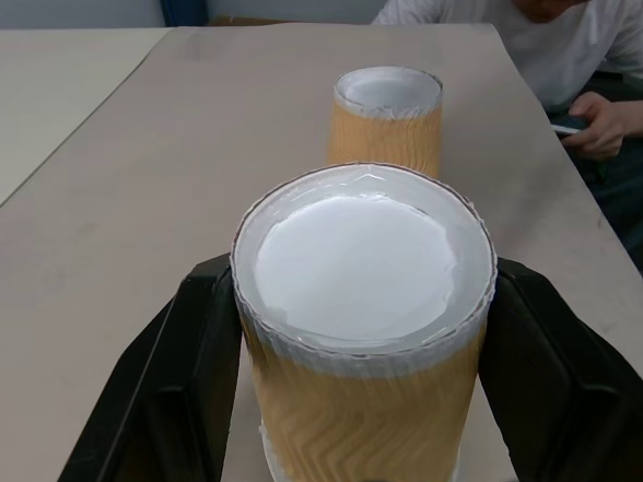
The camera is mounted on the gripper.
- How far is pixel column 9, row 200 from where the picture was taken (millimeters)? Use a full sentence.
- In this image, the depth of pixel column 9, row 200 is roughly 283 millimeters.
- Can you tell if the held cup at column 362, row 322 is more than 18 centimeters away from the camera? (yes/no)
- no
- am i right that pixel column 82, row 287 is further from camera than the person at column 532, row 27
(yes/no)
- no
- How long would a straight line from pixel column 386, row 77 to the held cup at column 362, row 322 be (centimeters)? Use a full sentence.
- Between pixel column 386, row 77 and the held cup at column 362, row 322, the distance is 17.9 centimeters.
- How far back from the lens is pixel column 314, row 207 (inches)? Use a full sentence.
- From the lens, pixel column 314, row 207 is about 4.0 inches away.
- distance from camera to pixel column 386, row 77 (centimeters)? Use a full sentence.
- The distance between the lens and pixel column 386, row 77 is 22.3 centimeters.
